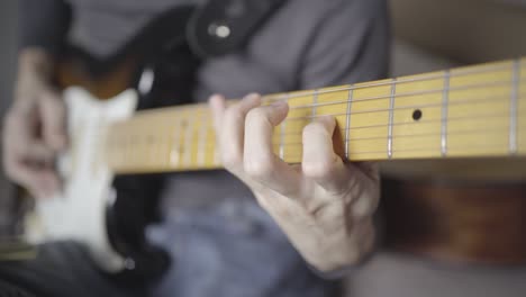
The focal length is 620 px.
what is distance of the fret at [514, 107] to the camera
The depth is 302 millimeters.
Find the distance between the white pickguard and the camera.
Its depth is about 630 millimeters.
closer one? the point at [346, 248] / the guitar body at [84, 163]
The point at [346, 248], it seems.
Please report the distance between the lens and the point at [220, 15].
518 millimeters from the camera.
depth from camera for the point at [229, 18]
Around 515 millimeters.
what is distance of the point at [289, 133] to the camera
It's roughly 393 millimeters from the lens.
